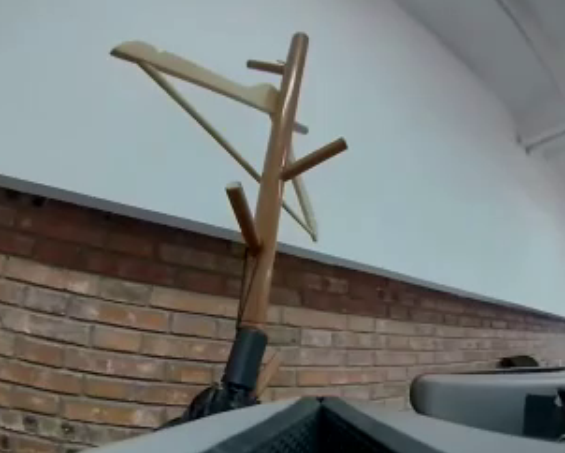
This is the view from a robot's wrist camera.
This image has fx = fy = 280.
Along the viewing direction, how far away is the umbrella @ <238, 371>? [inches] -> Approximately 9.5 inches.
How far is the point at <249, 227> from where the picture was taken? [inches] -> Approximately 11.9 inches.
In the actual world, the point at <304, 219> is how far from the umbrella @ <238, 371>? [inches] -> Approximately 13.0 inches.
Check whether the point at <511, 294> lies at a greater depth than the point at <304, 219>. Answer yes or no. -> Yes.
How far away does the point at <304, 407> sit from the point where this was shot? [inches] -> Approximately 3.6 inches.
